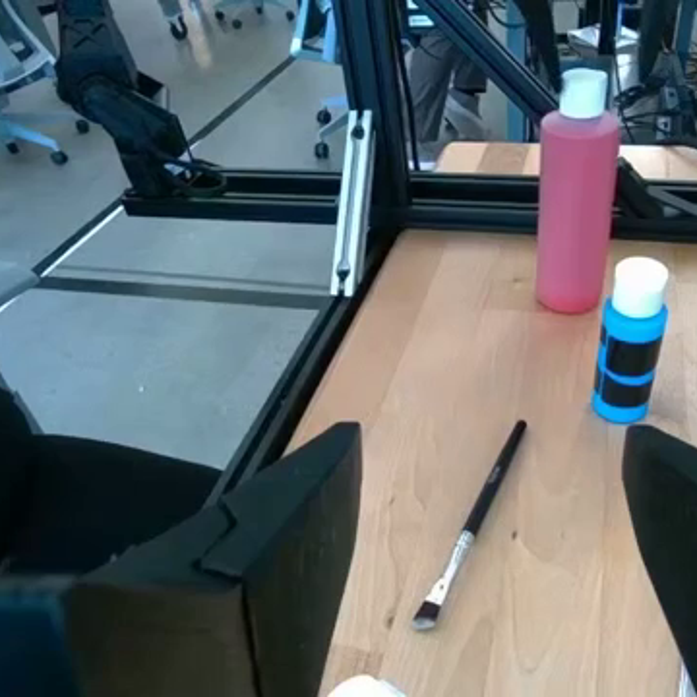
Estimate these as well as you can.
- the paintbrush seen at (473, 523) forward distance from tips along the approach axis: 17.6 centimeters
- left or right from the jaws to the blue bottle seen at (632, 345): right
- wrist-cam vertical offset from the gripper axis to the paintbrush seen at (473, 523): down: 14.5 centimeters
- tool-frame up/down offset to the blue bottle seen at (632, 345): down: 6.4 centimeters
